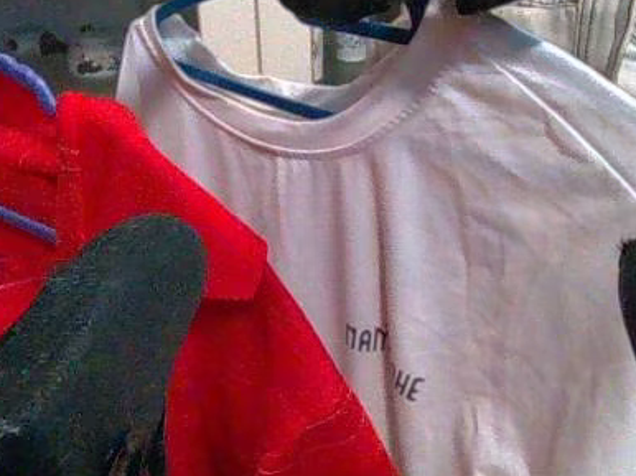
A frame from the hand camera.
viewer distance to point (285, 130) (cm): 35.5
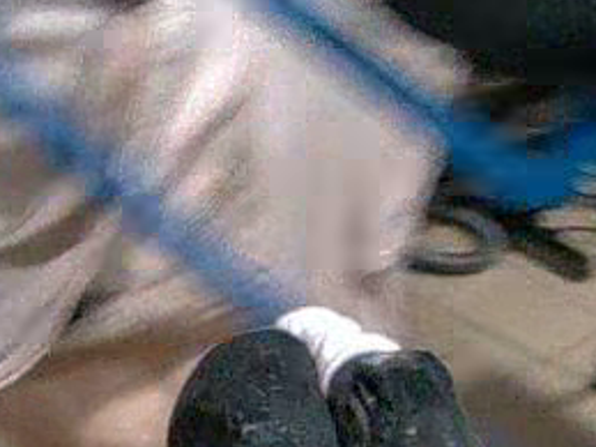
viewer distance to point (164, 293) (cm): 61.8
